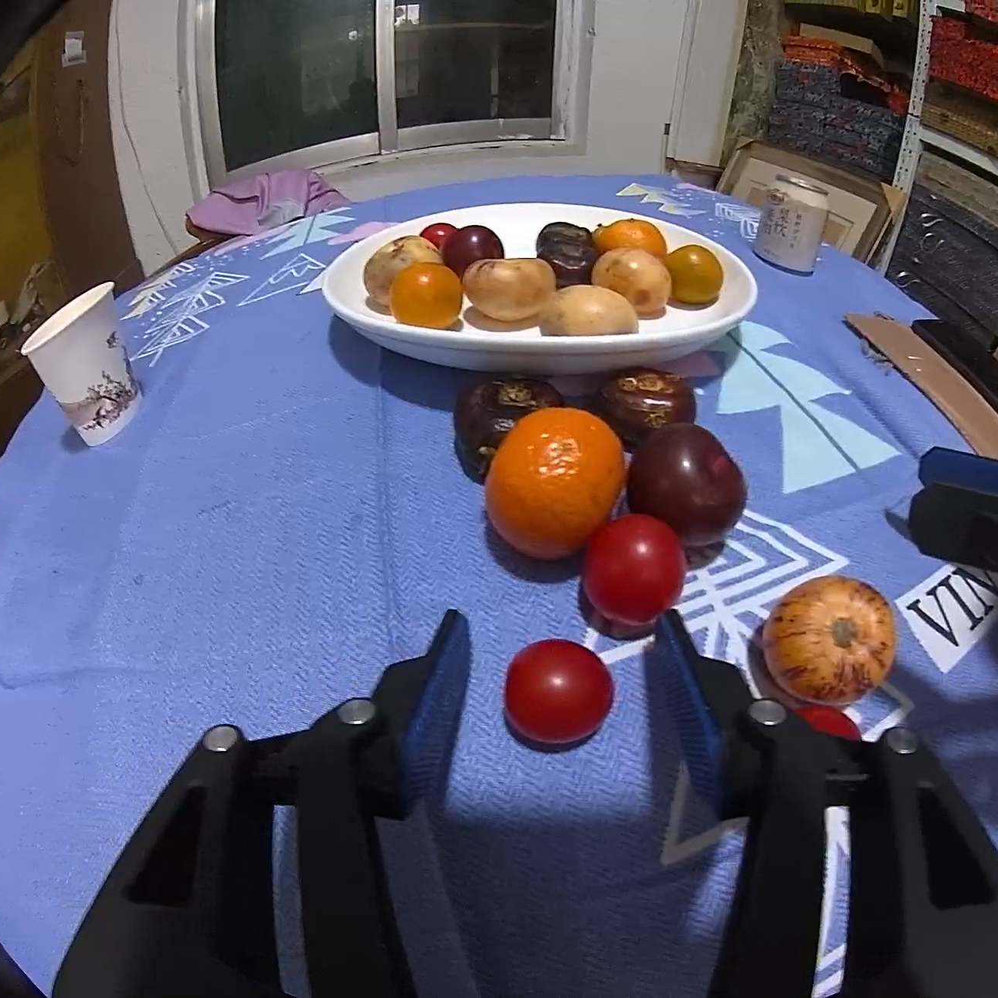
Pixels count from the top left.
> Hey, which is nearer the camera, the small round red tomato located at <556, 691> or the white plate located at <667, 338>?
small round red tomato
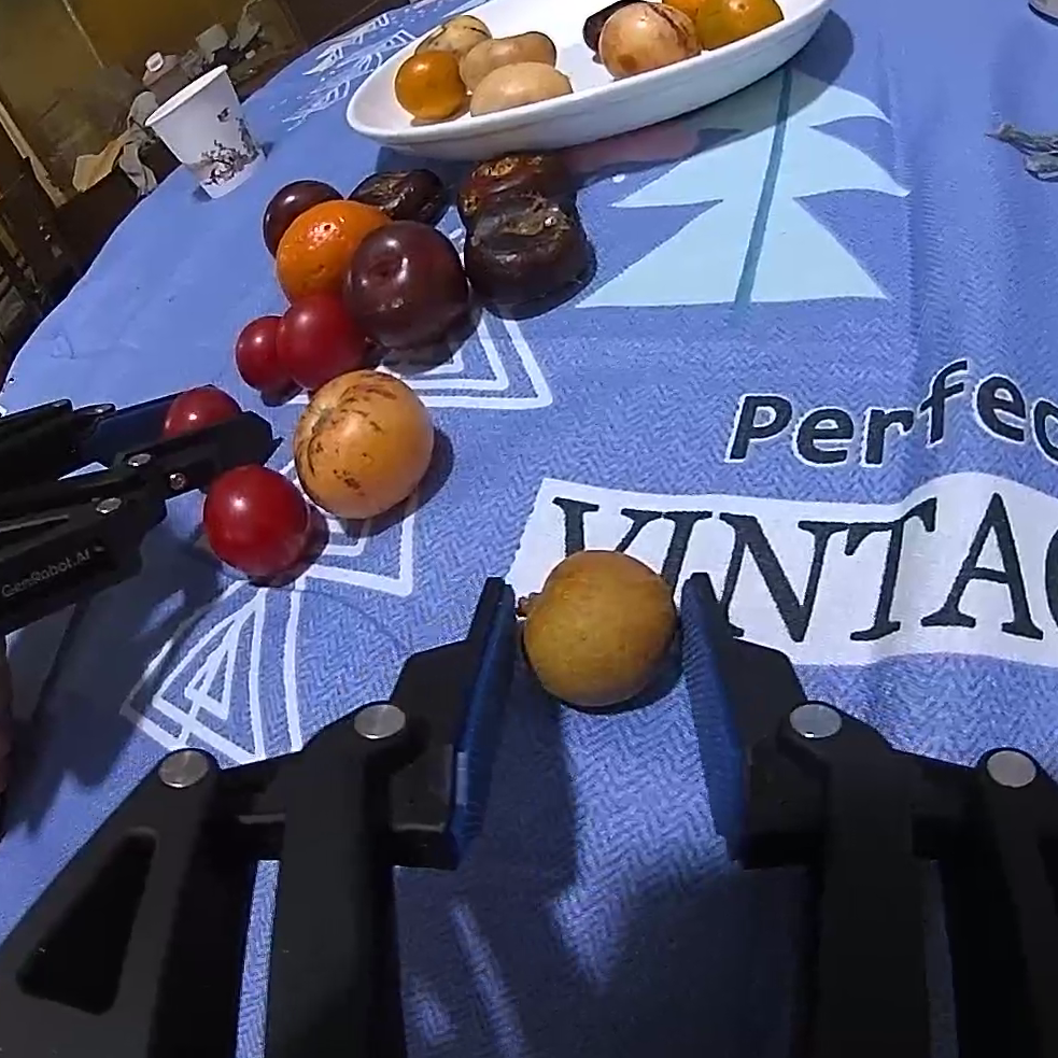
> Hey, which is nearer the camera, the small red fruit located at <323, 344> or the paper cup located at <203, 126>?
small red fruit
